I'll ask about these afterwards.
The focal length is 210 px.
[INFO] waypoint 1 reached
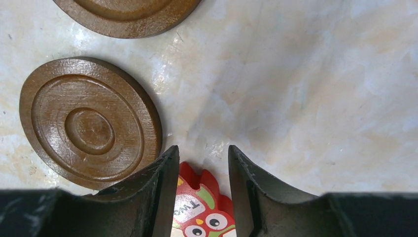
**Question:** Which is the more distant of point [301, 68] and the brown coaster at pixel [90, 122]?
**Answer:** The brown coaster at pixel [90, 122].

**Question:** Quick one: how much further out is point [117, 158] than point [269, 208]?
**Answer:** Approximately 0.114 m.

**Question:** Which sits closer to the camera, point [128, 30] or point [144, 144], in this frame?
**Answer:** Point [128, 30].

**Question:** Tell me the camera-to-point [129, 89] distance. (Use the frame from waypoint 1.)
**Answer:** Approximately 0.143 m.

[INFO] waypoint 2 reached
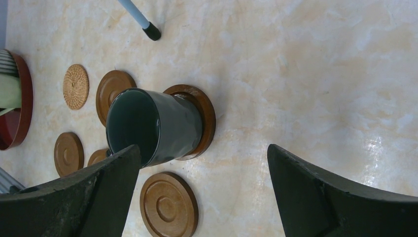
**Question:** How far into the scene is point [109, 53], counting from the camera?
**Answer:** Approximately 0.410 m.

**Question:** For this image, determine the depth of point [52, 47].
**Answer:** Approximately 0.527 m.

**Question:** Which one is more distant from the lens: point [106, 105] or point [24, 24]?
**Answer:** Point [24, 24].

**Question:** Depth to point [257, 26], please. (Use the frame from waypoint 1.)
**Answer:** Approximately 0.129 m.

